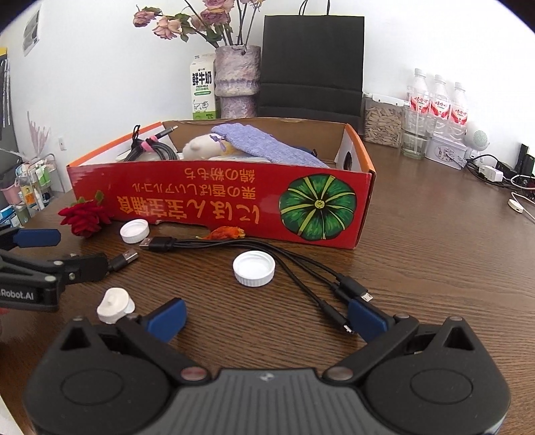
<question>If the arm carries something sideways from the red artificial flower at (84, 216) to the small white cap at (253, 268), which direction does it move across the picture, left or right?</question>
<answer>right</answer>
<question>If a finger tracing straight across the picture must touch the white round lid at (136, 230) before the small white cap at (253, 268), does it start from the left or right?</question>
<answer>left</answer>
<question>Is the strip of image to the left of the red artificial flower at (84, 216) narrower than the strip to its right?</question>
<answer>yes</answer>
